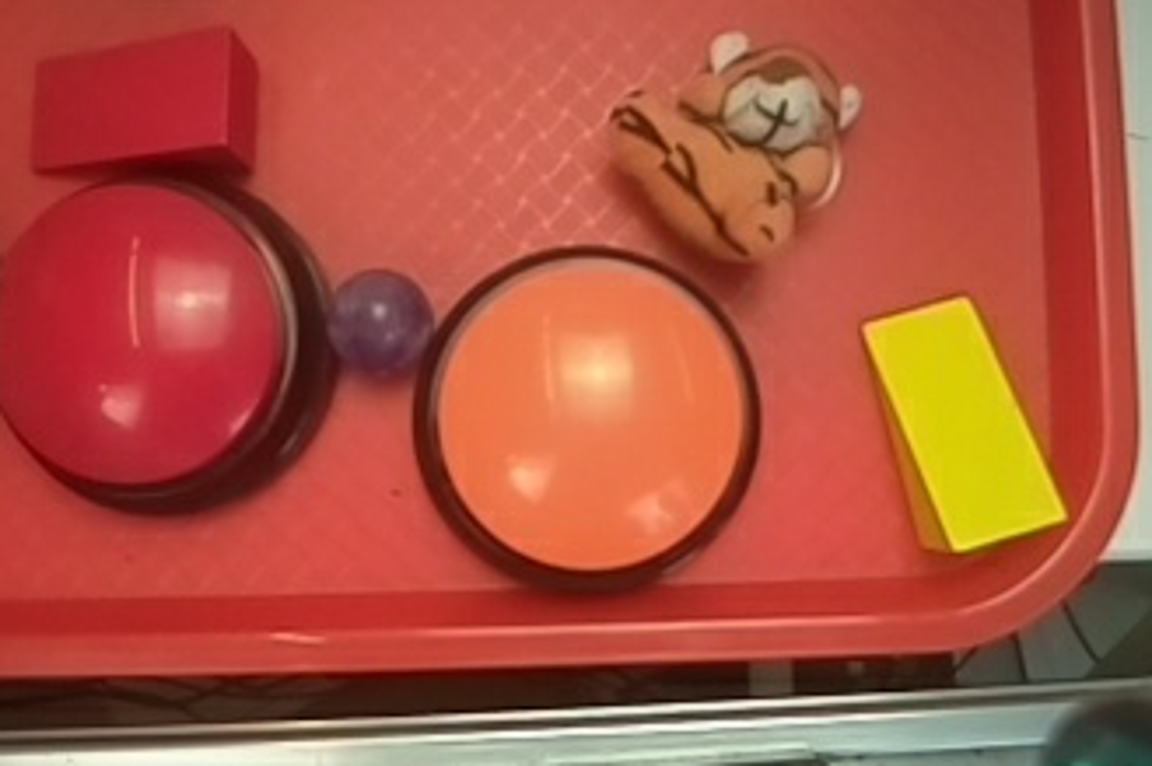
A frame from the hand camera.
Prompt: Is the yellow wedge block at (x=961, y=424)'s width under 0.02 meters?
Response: no

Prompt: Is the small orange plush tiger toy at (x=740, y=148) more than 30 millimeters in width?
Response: yes

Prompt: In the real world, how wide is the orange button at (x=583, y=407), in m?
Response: I'd say 0.081 meters.

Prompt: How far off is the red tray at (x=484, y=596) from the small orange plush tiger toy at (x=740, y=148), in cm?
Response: Around 12.8 centimeters, point to point.

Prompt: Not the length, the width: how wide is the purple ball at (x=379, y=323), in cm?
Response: Just about 2.5 centimeters.

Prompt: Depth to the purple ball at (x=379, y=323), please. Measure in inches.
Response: Looks like 11.1 inches.

